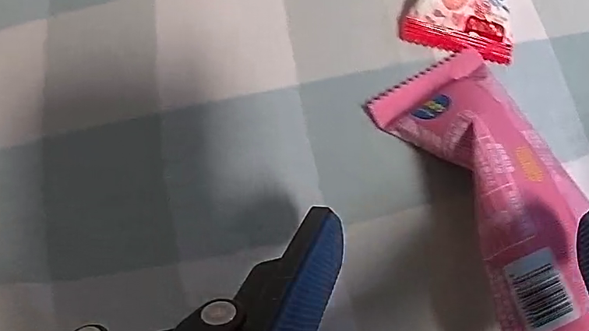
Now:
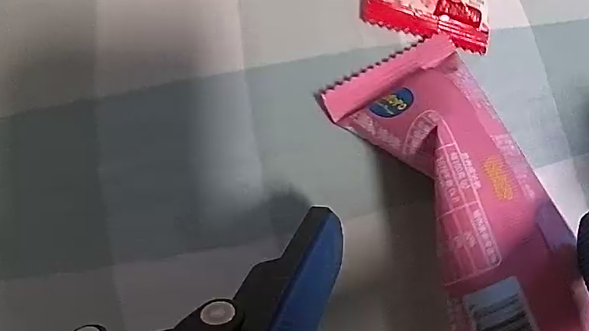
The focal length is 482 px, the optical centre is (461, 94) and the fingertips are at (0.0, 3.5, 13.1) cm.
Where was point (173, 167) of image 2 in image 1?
[235, 171]
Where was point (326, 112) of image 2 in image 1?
[373, 120]
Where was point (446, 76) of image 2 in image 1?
[477, 83]
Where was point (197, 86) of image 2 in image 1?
[255, 100]
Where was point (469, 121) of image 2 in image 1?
[500, 118]
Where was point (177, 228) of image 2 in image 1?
[239, 227]
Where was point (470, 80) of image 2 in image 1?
[498, 86]
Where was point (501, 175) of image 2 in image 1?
[530, 161]
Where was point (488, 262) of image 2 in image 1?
[525, 235]
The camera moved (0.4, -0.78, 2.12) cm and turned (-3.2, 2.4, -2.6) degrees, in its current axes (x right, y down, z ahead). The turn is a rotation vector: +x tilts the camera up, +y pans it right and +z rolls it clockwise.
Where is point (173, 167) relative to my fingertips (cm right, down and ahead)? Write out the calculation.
Match in image 1: (235, 171)
Lens distortion: too large to triangulate
Depth by eye: about 12.8 cm
Right of the camera: about -8.9 cm
Down from the camera: about 2.2 cm
Offset = (right, down, depth) - fingertips = (-8.9, 2.2, 12.8) - (0.0, 3.5, 13.1) = (-8.9, -1.3, -0.3) cm
Between the fingers? no
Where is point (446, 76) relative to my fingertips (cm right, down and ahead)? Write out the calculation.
Match in image 1: (477, 83)
Lens distortion: small
Without the rotation = (477, 83) rotated by (3.2, -2.4, 2.6) degrees = (458, 56)
Parallax in y = 56 - 76 = -20 px
Pixels from centre = 56 - 94 = -38 px
Depth = (focal length * move down - pixels from centre * move ahead) / parallax = (482 * (-0.78) - (-38) * 2.12) / (-20) = (-375.96 - (-80.56)) / (-20) = -295.4 / (-20) = 14.8 cm
Right of the camera = (x - centre x) * depth / focal length = (446 - 461) * 14.8 / 482 = -0.5 cm
Down from the camera = (y - centre y) * depth / focal length = (76 - 94) * 14.8 / 482 = -0.6 cm
Offset = (right, down, depth) - fingertips = (-0.5, -0.6, 14.8) - (0.0, 3.5, 13.1) = (-0.5, -4.1, 1.7) cm
Between the fingers? no
